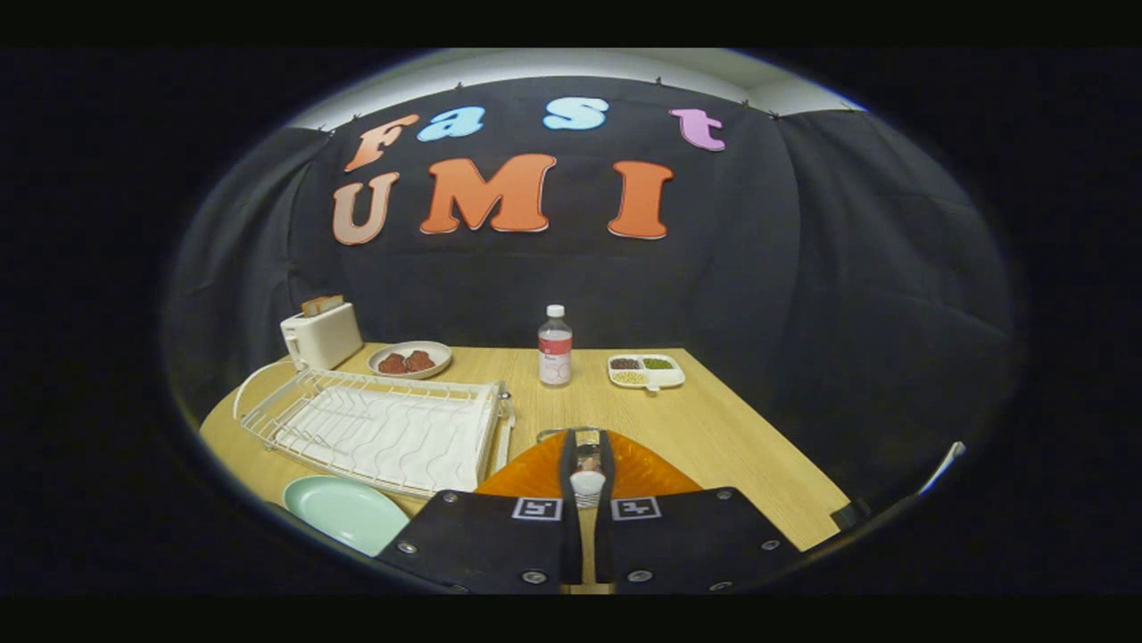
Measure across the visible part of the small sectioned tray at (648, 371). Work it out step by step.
Physical size ≈ 15.4 cm
Opposite edges: (608, 372), (682, 372)
Size in pixels = 682 - 608 = 74 px
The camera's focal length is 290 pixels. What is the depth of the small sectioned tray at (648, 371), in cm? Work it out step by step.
Depth = focal length * physical size / size in pixels = 290 * 15.4 / 74 = 60.4 cm
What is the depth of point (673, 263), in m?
0.703
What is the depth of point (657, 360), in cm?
63.2
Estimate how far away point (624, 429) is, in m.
0.413
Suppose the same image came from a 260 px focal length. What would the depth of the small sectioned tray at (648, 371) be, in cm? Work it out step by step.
Depth = focal length * physical size / size in pixels = 260 * 15.4 / 74 = 54.1 cm
